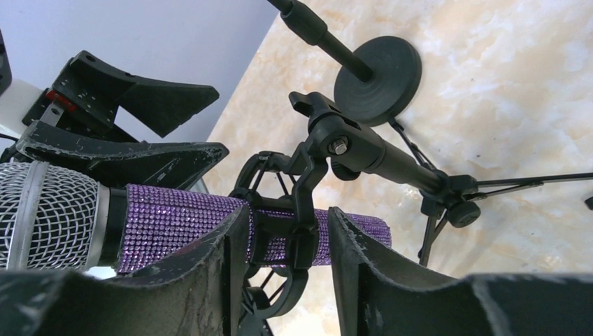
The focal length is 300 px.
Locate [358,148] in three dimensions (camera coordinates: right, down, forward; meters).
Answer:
(0.028, -0.010, 0.139)

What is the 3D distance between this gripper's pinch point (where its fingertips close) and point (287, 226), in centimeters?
1.3

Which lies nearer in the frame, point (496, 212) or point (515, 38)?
point (496, 212)

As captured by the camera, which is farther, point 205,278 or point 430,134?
point 430,134

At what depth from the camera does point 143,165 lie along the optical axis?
8.35 inches

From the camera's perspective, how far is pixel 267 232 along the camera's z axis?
152mm

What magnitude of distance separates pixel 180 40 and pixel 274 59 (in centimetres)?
18.5

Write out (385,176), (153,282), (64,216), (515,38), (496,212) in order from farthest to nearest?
(515,38)
(496,212)
(385,176)
(64,216)
(153,282)

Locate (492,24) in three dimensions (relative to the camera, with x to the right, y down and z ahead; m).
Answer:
(0.186, -0.138, 0.283)

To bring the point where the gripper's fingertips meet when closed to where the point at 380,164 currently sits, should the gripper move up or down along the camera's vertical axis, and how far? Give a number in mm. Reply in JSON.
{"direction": "up", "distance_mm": 23}

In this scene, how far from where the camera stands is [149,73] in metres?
0.567

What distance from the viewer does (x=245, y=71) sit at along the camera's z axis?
1.949ft

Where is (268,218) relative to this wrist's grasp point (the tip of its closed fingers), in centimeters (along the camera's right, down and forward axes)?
(-1.0, 0.5, 0.7)

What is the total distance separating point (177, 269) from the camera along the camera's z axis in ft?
0.242

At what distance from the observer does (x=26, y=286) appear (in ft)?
0.108

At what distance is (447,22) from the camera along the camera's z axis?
1.040 ft

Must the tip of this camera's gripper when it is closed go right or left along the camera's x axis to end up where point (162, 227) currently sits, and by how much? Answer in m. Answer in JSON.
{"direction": "left", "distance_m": 0.054}

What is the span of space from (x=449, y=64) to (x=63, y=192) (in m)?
0.330

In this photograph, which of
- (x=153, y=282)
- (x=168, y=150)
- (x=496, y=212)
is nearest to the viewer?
(x=153, y=282)

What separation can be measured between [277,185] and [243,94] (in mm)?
228

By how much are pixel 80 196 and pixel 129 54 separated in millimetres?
514

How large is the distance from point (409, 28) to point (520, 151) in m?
0.190

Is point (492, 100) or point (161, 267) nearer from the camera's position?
point (161, 267)

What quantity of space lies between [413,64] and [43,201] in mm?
326

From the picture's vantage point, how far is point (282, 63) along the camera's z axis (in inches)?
20.19

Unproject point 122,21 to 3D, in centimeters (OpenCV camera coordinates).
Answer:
(-29.3, -24.9, 50.1)

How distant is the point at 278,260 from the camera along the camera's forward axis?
15.5 centimetres
